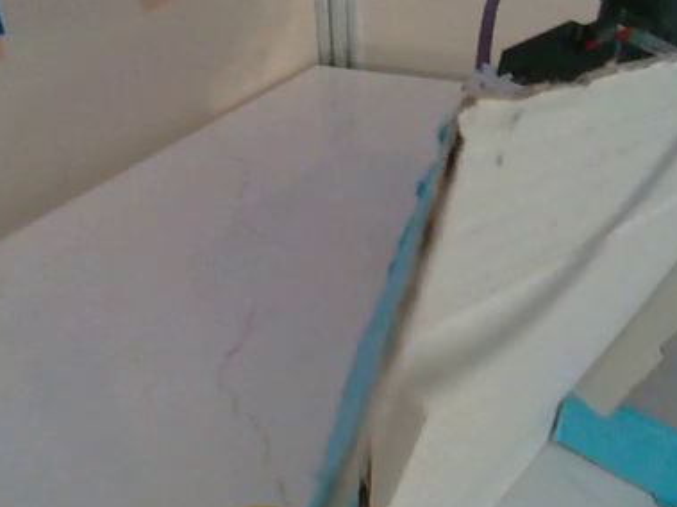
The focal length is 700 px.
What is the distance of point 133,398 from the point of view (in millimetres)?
342

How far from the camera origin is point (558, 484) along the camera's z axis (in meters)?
0.285

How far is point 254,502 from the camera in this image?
11.22 inches

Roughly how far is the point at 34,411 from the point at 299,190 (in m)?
0.260

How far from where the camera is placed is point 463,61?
2.490 ft

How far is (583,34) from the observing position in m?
0.232

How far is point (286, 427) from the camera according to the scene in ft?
1.051

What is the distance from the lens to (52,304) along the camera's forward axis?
1.373 ft

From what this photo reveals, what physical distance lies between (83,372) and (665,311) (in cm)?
27.7

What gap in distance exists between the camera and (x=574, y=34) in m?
0.233

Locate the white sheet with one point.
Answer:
(588, 213)

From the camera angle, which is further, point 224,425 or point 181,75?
point 181,75

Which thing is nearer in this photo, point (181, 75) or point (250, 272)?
point (250, 272)

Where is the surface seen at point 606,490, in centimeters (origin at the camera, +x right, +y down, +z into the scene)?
(10.7, 9.5, 28.2)

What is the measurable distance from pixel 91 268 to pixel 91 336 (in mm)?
76

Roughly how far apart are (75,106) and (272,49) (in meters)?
0.260

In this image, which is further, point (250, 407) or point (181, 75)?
point (181, 75)

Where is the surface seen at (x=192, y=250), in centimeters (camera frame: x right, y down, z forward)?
(-9.8, -0.1, 46.4)
